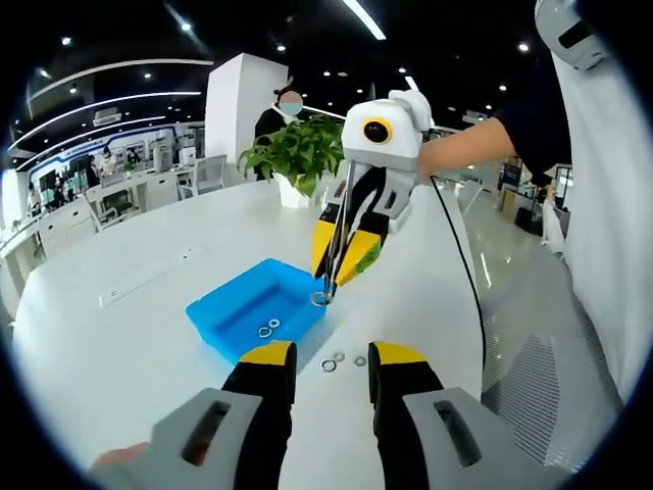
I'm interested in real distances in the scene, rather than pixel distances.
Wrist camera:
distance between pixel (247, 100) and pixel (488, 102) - 470 cm
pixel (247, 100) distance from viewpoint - 254 cm
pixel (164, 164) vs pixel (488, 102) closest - Pixel (164, 164)
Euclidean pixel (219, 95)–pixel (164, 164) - 141 cm
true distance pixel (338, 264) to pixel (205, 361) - 21 cm
